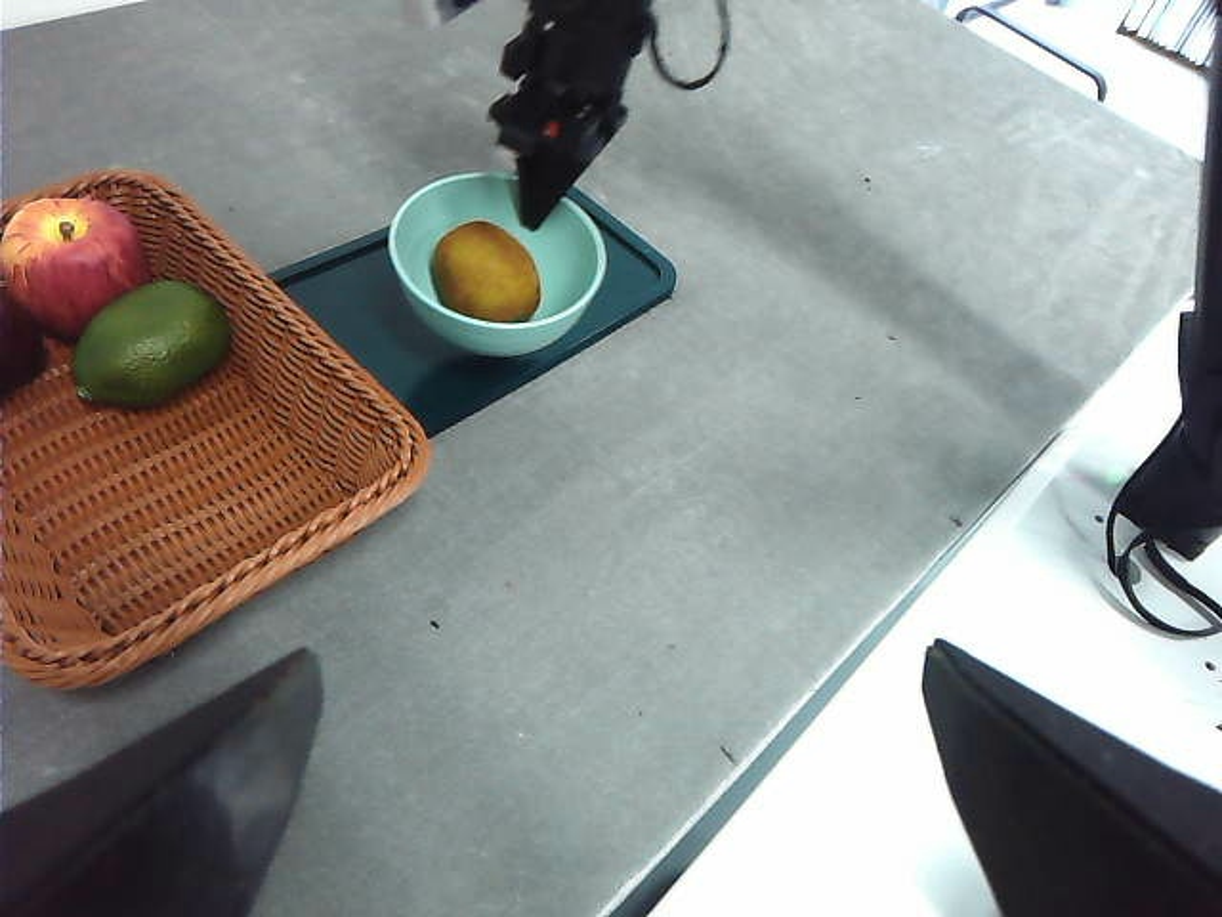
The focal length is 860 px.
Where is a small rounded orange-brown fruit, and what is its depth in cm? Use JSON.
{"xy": [485, 270], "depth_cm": 52.6}
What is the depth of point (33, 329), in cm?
46.1
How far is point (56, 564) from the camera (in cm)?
41.2
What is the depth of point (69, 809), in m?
0.081
